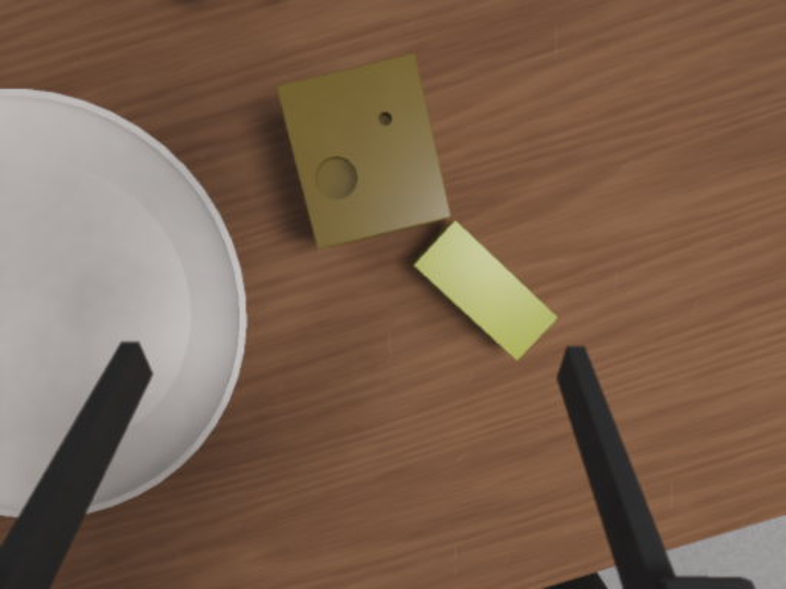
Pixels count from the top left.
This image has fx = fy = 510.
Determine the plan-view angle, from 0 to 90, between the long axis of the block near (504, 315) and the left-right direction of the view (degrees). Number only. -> 43
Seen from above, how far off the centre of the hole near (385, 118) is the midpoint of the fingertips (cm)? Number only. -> 9
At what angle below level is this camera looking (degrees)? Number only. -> 84
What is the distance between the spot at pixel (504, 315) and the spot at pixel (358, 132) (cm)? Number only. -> 13
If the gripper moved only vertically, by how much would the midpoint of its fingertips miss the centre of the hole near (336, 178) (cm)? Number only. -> 6
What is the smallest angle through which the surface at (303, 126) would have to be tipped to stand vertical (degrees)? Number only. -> 90
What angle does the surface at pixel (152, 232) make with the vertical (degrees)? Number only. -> 90
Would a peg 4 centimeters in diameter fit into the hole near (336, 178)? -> No
